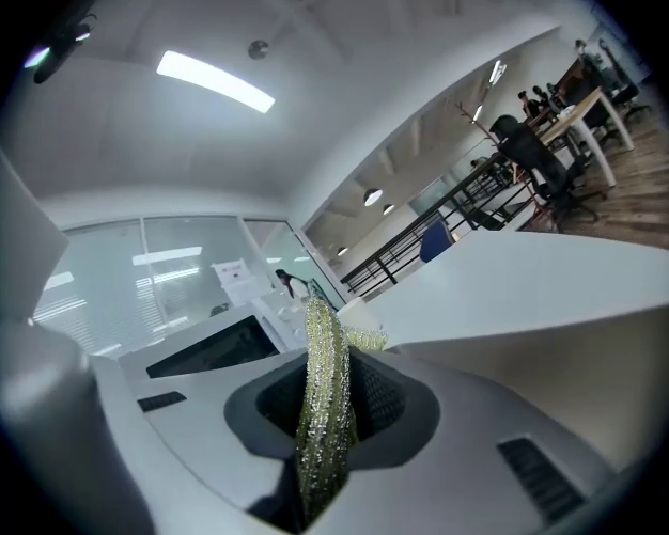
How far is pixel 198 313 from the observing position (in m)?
0.97

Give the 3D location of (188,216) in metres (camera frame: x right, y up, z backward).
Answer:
(-1.495, 0.521, -1.294)

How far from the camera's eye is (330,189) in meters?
2.39

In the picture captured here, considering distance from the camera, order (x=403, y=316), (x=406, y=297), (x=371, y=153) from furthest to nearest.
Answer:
(x=371, y=153) → (x=406, y=297) → (x=403, y=316)

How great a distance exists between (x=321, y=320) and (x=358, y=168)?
2620mm

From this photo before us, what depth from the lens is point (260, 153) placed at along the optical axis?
77.52 inches

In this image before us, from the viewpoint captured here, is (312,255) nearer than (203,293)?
No

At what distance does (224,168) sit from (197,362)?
249.9cm

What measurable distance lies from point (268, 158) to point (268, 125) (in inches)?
20.53

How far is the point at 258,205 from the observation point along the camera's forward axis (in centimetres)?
223.1

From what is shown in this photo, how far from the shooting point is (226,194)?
1853 mm

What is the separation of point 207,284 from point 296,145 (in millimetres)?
2401

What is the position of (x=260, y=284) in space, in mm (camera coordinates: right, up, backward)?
(-744, -172, -1542)

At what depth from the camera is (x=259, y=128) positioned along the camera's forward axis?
1.65m

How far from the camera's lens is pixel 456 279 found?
0.29 m

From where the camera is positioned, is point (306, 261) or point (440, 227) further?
point (306, 261)

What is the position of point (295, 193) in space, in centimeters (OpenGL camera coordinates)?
(-69.1, 130.1, -267.6)

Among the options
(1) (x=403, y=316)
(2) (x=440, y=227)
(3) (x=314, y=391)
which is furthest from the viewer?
(2) (x=440, y=227)

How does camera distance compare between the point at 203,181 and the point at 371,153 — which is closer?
the point at 203,181

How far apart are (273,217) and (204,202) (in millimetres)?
959

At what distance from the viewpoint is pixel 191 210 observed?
1.36m

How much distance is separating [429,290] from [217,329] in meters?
0.48

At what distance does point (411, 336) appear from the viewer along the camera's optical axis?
244mm
